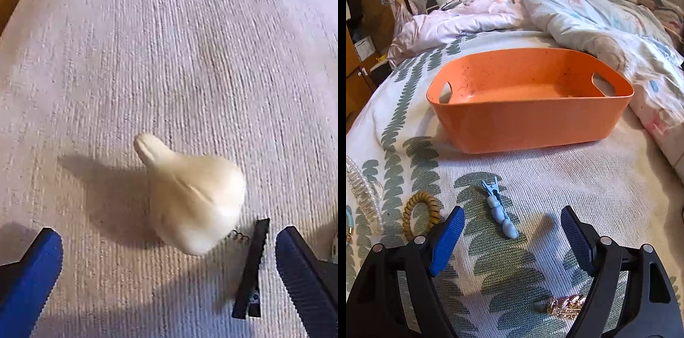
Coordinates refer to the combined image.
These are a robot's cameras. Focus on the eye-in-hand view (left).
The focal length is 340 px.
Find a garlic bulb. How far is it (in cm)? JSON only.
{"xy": [196, 199], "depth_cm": 9.5}
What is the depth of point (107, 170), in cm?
14.2
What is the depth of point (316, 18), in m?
0.175
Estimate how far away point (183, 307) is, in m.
0.116
